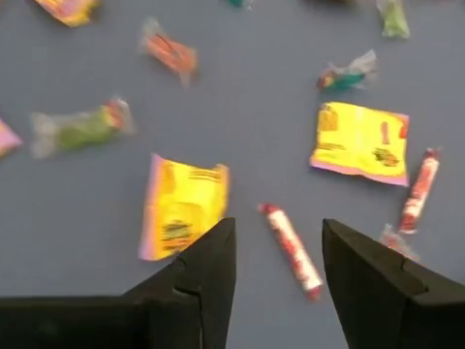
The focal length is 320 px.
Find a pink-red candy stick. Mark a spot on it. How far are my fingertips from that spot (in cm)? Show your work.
Where the fingertips would meet: pixel (281, 229), depth ~ 10.9 cm
Pink-red candy stick: pixel (305, 271), depth ~ 22.5 cm
Forward = object depth - fingertip depth = 22.5 - 10.9 = 11.6 cm
Right of the fingertips ~ 2.8 cm
Down from the fingertips ~ 5.0 cm
Straight-line distance = sqrt(forward**2 + right**2 + down**2) = sqrt(11.6**2 + 2.8**2 + 5.0**2) = 12.9 cm
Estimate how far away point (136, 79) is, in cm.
29.2
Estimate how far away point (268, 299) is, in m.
0.224
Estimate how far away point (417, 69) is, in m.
0.337
